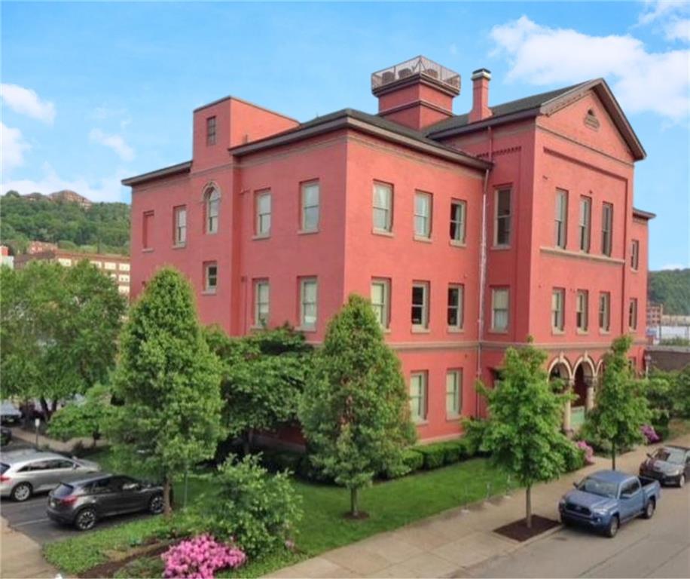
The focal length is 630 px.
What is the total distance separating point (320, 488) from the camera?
2122 centimetres

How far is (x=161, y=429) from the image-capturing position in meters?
16.3

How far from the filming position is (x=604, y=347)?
107 ft

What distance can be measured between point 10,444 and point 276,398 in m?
17.2

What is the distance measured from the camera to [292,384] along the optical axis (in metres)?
23.1

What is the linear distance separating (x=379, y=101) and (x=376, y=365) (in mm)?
23484

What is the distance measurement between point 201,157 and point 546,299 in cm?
1756

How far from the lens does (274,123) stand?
30.2 metres

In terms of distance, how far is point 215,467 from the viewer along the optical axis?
24.0 metres

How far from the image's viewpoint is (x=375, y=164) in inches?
982

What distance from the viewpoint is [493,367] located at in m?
28.9

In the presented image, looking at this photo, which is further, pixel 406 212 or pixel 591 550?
pixel 406 212

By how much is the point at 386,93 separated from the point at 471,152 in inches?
349

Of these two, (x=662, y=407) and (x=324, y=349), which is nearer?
(x=324, y=349)

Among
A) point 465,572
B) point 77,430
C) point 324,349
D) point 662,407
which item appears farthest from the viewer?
point 662,407

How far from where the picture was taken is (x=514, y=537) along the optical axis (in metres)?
17.3

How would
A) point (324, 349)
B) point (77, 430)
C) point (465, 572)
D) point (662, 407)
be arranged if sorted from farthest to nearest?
point (662, 407) → point (77, 430) → point (324, 349) → point (465, 572)

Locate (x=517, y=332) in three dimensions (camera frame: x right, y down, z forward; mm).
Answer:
(7689, 1935, 28031)

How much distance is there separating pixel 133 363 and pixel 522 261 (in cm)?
1789

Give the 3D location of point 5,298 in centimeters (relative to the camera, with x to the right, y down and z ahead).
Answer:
(-1731, 48, 3200)

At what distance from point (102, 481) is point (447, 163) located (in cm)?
1875

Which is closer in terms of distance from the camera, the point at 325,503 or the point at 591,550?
the point at 591,550

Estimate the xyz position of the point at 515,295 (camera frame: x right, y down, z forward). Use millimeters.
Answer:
(7652, 287, 28141)
